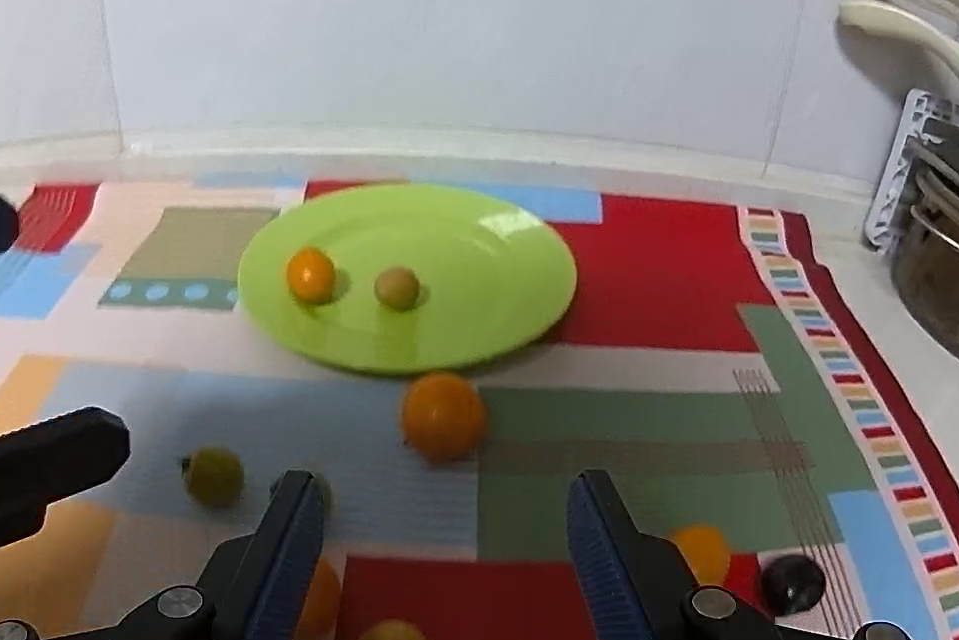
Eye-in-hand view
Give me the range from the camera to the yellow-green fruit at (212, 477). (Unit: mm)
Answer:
It's roughly 248 millimetres from the lens.
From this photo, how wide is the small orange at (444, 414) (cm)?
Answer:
3.9 centimetres, roughly.
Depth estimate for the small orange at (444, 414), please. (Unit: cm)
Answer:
It's roughly 27.2 centimetres from the lens.
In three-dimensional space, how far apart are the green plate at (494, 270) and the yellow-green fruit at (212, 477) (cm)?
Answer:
It's about 23.4 centimetres.
